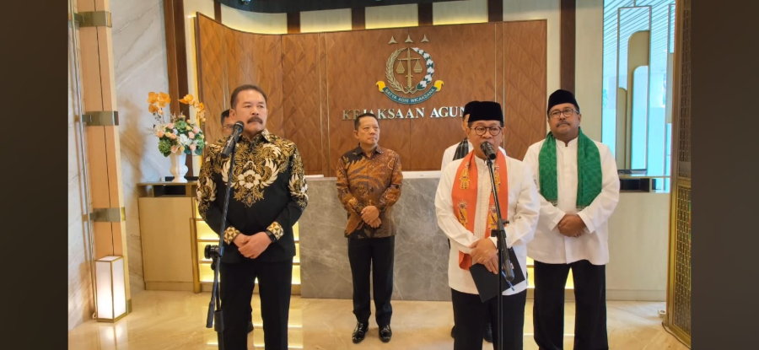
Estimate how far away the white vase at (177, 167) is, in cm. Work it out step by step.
Edges: (178, 152), (179, 182)
Real size across the line of sight ≈ 30.8 cm
Size in the image = sqrt((179 - 178)^2 + (182 - 152)^2) = 30 px
Focal length ≈ 410 px
Distance from the camera = focal length * real size / size in the image = 410 * 30.8 / 30 = 420.9 cm
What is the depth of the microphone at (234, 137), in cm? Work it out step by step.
Edges: (240, 121), (226, 157)
Real size across the line of sight ≈ 15.0 cm
Size in the image = sqrt((240 - 226)^2 + (157 - 121)^2) = 39 px
Distance from the camera = focal length * real size / size in the image = 410 * 15.0 / 39 = 157.7 cm
